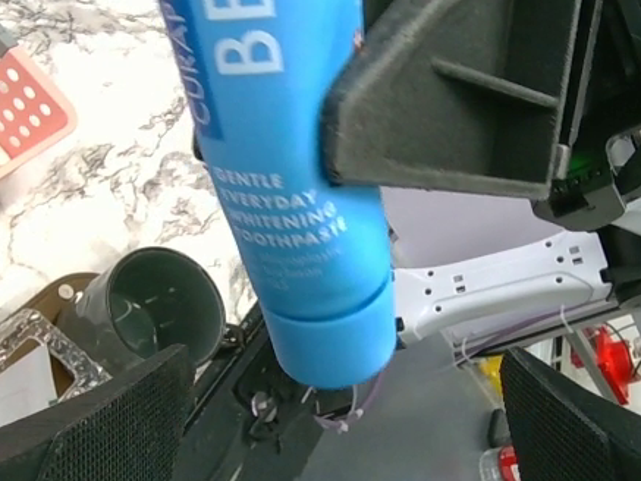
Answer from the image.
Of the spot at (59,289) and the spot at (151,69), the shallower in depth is the spot at (59,289).
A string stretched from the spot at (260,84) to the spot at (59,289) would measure 40.4 centimeters.
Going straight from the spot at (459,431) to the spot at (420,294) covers 39.5 centimeters.
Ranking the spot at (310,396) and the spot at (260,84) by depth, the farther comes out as the spot at (310,396).
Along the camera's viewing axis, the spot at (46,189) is 49.7 centimeters out.
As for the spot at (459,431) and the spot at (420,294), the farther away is the spot at (459,431).
